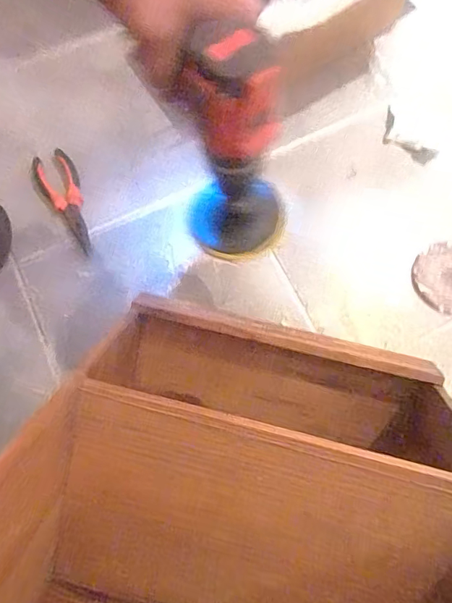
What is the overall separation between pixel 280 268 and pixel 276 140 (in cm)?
18.6

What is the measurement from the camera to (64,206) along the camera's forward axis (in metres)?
0.592

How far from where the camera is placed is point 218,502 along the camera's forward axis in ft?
1.074

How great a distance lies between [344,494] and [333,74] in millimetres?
620

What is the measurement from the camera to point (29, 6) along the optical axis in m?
0.706

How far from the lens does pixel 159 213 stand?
604 mm

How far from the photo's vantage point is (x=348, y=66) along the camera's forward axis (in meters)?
0.697

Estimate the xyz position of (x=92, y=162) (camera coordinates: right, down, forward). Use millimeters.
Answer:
(-184, -192, 621)

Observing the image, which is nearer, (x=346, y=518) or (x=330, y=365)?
(x=346, y=518)

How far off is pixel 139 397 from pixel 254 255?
0.166 metres

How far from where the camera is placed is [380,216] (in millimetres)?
608

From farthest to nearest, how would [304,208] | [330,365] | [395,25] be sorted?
[395,25] → [304,208] → [330,365]

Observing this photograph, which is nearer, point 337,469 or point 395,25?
point 337,469

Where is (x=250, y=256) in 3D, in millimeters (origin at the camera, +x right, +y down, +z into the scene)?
(22, -41, 413)

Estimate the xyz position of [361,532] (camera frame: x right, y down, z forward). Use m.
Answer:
(0.089, 0.150, 0.323)

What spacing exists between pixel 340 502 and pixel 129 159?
1.613ft

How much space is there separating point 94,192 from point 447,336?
480 mm

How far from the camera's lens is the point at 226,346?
47.9 centimetres

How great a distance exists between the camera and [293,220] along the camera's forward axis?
0.609 m

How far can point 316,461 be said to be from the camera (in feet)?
1.030

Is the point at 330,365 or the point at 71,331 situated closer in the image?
the point at 330,365

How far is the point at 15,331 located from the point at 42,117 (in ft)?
1.028

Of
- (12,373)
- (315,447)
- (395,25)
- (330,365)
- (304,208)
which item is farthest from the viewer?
(395,25)
